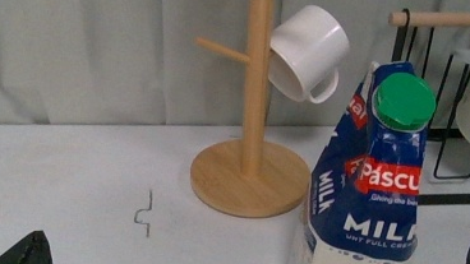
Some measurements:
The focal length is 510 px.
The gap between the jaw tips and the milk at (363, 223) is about 8.5 in.
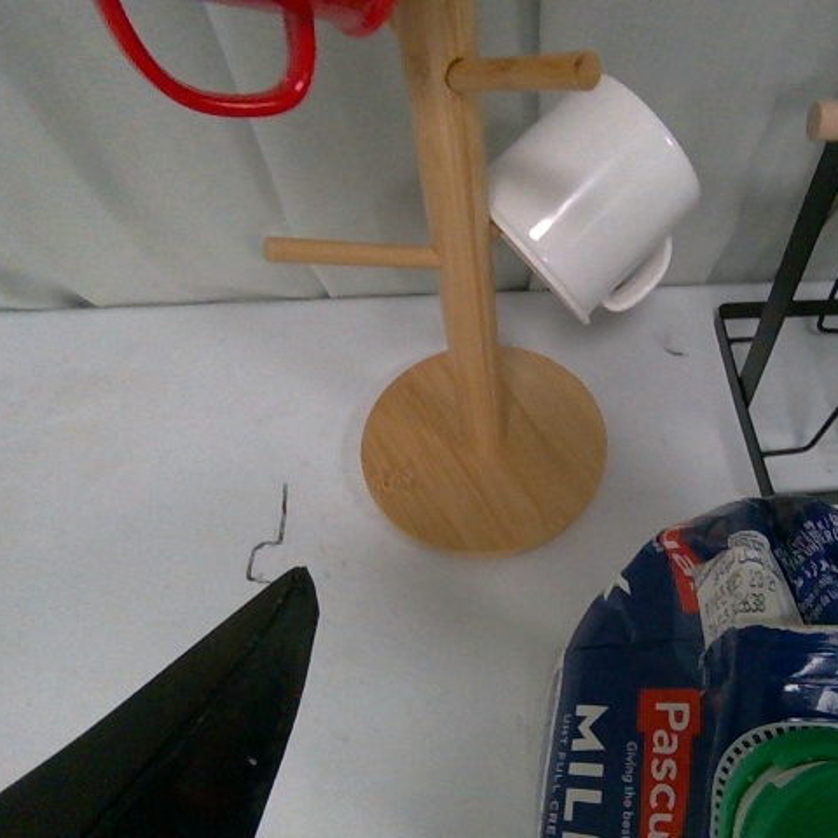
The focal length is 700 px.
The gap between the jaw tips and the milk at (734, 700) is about 1.2 in.
